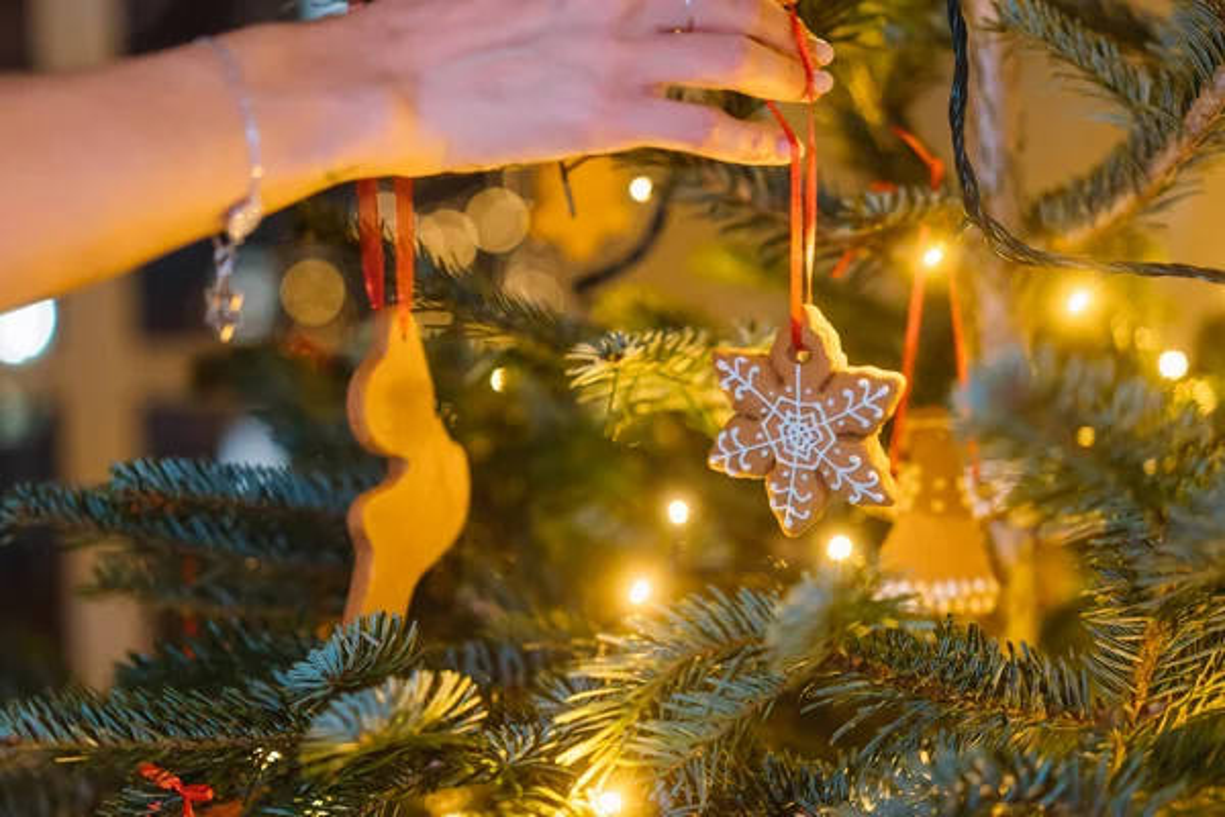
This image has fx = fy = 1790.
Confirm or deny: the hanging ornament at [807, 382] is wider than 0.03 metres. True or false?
True

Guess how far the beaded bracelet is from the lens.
0.575 metres

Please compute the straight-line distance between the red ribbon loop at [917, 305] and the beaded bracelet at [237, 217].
0.268 metres

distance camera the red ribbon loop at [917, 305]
0.695 metres

